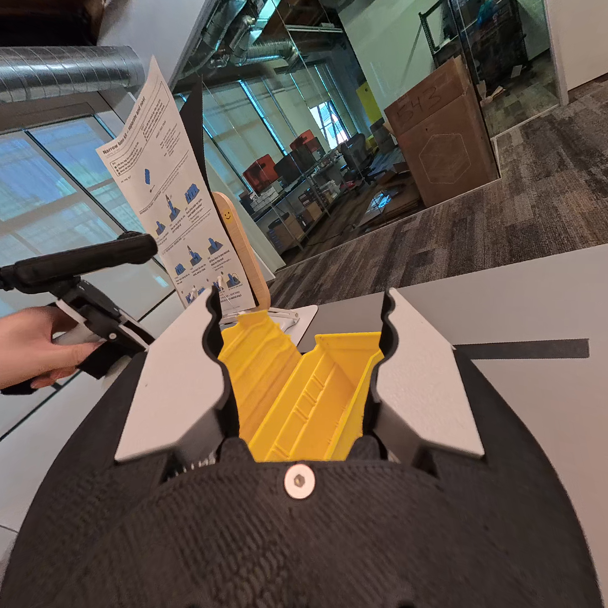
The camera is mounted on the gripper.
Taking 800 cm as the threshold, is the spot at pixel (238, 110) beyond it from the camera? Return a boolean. False
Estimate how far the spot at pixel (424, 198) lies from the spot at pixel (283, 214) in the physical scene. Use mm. 2401
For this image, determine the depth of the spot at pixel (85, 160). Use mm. 2831
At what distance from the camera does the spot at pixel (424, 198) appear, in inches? 95.7
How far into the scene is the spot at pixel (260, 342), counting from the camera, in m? 0.387
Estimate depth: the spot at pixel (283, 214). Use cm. 424.4
